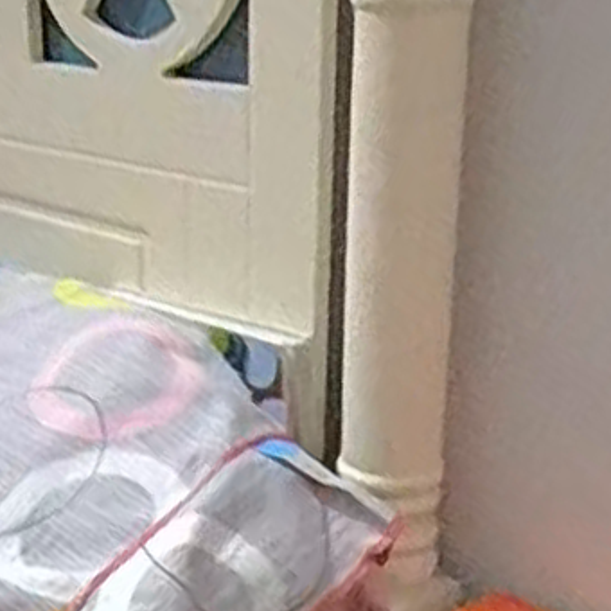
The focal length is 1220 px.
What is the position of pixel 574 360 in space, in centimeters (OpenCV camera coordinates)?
(15.1, 3.2, 70.0)

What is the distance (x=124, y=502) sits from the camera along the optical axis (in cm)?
65.3

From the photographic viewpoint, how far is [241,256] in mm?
818

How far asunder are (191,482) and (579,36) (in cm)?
31.2

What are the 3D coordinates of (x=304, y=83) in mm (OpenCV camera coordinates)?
(-1, -129, 731)

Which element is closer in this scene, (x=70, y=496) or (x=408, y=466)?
(x=70, y=496)

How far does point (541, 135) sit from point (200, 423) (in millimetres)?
244

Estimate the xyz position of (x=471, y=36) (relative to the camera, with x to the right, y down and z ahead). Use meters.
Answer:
(0.088, -0.143, 0.681)

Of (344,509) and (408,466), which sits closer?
(344,509)

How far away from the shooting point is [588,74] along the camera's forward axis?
66.9 centimetres

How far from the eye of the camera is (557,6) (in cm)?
67.1

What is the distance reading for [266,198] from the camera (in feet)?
2.576

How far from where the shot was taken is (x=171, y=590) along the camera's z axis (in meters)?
0.597

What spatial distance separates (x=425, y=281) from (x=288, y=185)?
11.4 cm

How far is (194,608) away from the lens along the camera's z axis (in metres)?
0.596

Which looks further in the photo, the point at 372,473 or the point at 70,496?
the point at 372,473

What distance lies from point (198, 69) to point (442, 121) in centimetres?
21.2

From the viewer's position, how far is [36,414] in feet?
2.295

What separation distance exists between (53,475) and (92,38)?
1.158 feet

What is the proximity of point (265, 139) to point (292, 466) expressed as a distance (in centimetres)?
22.1

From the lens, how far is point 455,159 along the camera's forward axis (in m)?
0.697
